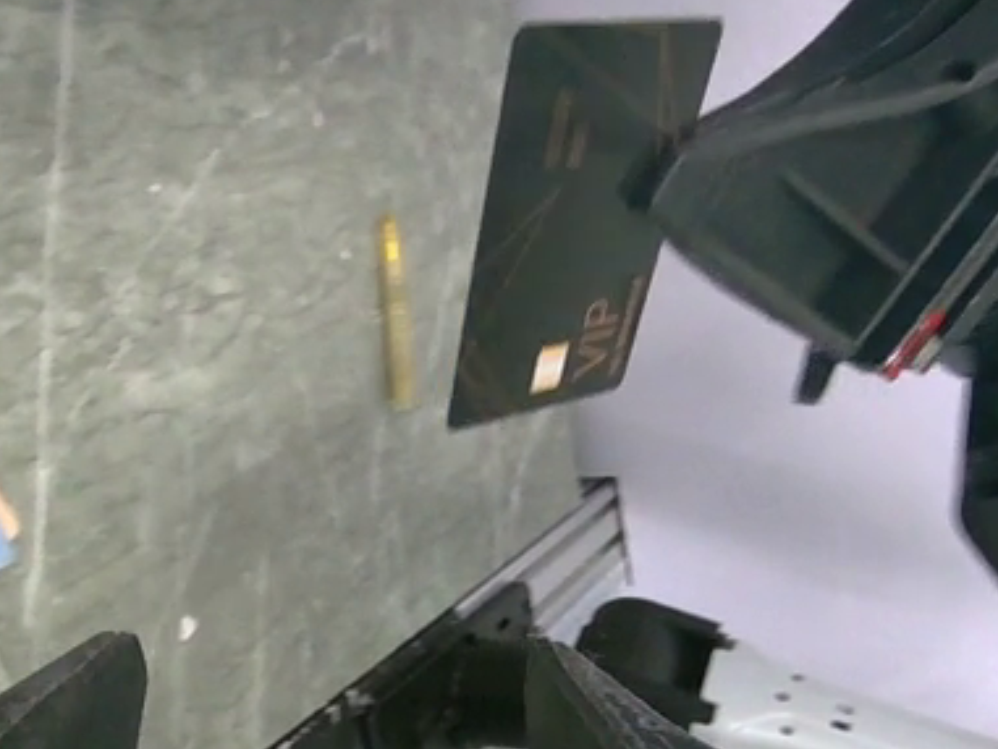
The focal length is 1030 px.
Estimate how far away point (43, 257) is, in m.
0.373
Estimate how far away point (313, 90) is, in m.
0.509
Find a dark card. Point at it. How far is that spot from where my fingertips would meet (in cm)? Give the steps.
Where the fingertips would meet: at (380, 660), depth ≈ 14.9 cm
Dark card: at (598, 92), depth ≈ 19.3 cm
Ahead = object depth − fingertip depth = 19.3 − 14.9 = 4.4 cm
Right of the fingertips ≈ 4.2 cm
Down from the fingertips ≈ -10.2 cm
Total distance = √(ahead² + right² + down²) = √(4.4² + 4.2² + (-10.2)²) = 11.9 cm
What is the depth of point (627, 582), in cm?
85.9
